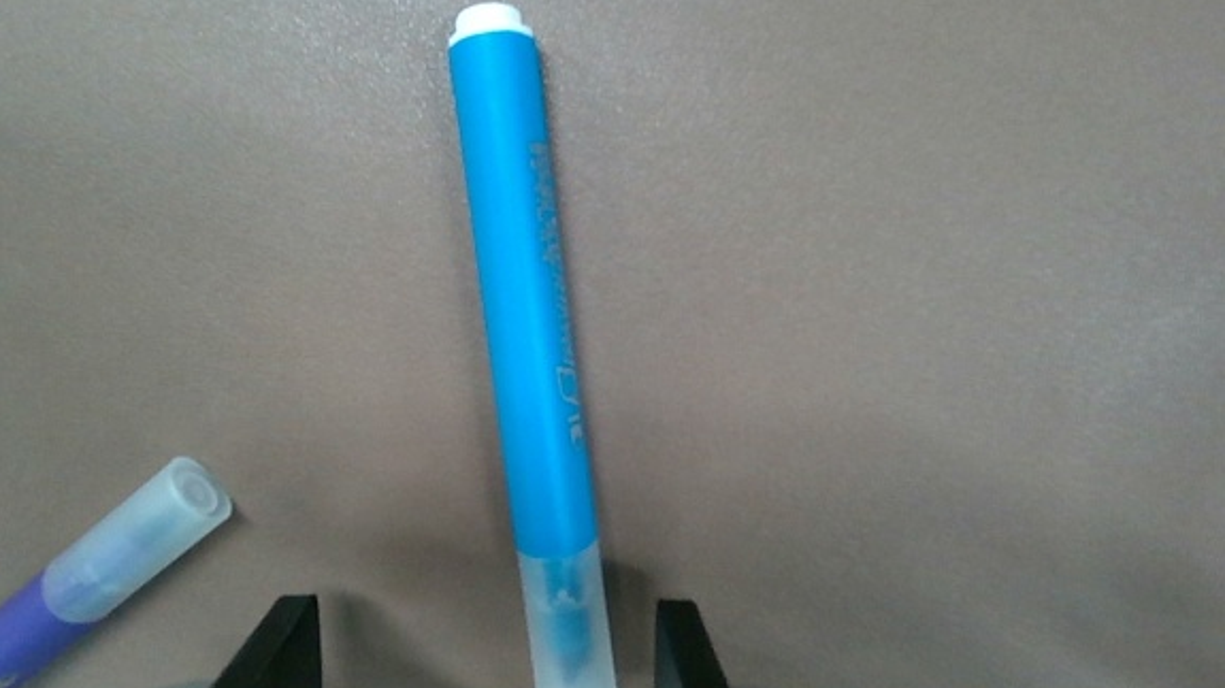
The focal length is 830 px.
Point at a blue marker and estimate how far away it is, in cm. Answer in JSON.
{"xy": [493, 54], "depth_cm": 14.1}
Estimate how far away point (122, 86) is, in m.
0.159
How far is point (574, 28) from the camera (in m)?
0.151
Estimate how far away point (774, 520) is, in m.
0.156
